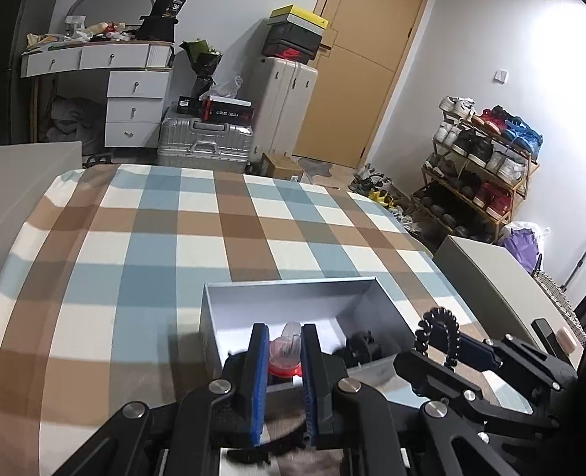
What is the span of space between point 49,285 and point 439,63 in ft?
8.341

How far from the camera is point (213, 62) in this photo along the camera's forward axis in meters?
1.444

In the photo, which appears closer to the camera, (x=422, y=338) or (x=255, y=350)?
(x=255, y=350)

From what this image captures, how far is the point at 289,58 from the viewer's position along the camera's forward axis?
143.6 cm

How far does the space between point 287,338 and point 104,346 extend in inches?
7.20

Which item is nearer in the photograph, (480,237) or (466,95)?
(480,237)

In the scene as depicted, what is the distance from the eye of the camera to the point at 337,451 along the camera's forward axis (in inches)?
7.15

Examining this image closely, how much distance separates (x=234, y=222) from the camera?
0.415 m

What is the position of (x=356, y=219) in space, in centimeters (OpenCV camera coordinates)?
(12.9, -3.8, 56.1)

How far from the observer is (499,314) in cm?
39.8

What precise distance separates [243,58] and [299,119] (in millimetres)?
679

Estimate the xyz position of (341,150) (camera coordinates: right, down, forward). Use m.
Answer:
(0.427, -0.779, 2.380)

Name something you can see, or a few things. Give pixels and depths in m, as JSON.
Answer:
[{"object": "open grey box", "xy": [283, 301], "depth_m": 0.264}, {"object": "checked tablecloth", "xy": [146, 249], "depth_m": 0.311}]

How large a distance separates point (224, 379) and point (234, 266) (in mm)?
264

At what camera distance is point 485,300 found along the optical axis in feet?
1.417

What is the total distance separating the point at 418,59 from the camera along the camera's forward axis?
190.5 cm

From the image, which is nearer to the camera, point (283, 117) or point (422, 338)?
point (422, 338)

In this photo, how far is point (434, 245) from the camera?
1.537 meters
